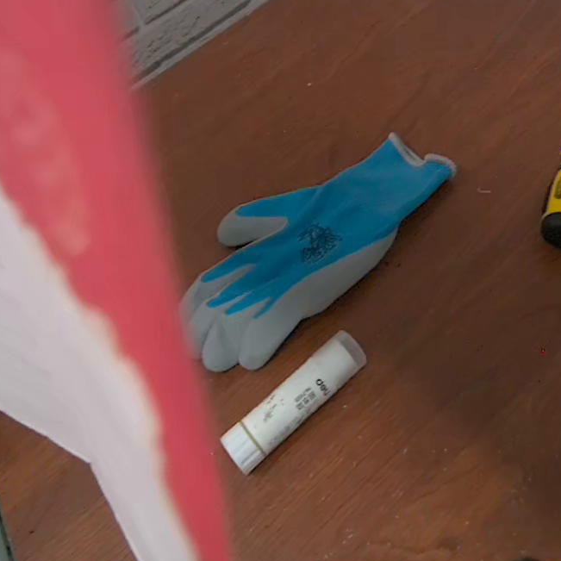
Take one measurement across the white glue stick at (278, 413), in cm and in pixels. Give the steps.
Physical size ≈ 9.7 cm
Edge pixels: (231, 458), (355, 342)
Size in pixels = √((355 - 231)² + (458 - 342)²) = 170 px
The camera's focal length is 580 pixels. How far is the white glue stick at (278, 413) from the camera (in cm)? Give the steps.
Distance = focal length · physical size / size in pixels = 580 · 9.7 / 170 = 33.1 cm
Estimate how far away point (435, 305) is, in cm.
38.4
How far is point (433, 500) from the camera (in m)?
0.313
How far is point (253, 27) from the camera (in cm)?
67.1
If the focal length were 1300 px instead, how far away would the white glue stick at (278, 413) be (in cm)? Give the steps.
Distance = focal length · physical size / size in pixels = 1300 · 9.7 / 170 = 74.2 cm
